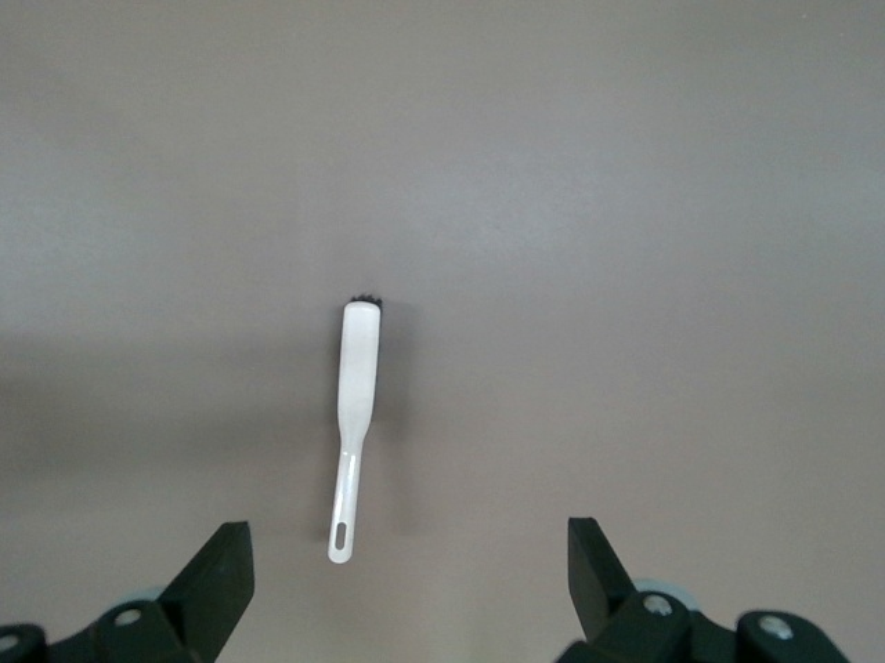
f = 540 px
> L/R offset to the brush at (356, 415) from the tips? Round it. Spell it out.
Left eight centimetres.
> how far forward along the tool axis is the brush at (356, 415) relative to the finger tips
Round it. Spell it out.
Forty-two centimetres.
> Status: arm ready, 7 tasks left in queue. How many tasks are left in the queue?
7 tasks
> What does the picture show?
A white brush with dark bristles lies on a plain greyish surface, with two black gripper fingers at the bottom edge of the view.
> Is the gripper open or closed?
It is open.
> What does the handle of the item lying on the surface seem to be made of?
It seems to be made of plastic.
